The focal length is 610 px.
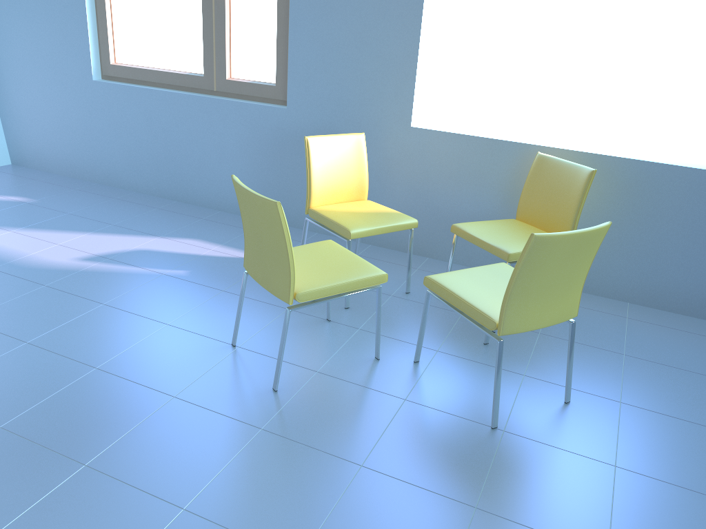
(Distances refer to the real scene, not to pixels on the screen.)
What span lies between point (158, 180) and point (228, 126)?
0.72m

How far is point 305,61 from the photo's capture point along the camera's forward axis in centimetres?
337

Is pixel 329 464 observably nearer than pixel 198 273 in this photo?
Yes

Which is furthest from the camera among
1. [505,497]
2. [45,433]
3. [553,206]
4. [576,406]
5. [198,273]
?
[198,273]

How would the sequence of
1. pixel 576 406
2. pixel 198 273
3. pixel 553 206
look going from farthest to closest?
pixel 198 273 > pixel 553 206 > pixel 576 406

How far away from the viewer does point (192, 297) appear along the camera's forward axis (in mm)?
2799

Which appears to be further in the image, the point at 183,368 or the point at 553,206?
the point at 553,206

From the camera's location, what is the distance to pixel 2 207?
3.74 metres

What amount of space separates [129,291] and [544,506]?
6.53 ft

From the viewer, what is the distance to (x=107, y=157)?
422cm

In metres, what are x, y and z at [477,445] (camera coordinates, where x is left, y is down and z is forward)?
(-0.40, 0.59, 1.97)

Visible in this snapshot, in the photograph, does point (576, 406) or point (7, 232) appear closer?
point (576, 406)

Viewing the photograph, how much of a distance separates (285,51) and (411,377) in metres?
2.09

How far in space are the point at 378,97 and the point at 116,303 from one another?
1686mm

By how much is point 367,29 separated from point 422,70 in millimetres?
353

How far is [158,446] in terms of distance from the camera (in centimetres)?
187

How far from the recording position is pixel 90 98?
4.10 m

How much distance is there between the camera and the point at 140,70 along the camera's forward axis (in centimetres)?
392

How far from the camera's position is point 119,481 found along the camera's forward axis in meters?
1.73

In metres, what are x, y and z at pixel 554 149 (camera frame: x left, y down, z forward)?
(-0.98, -0.56, 2.98)

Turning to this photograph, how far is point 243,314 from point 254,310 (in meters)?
0.06

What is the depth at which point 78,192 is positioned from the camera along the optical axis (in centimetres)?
412

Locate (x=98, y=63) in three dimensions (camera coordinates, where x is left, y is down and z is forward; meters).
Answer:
(1.69, -1.33, 4.06)
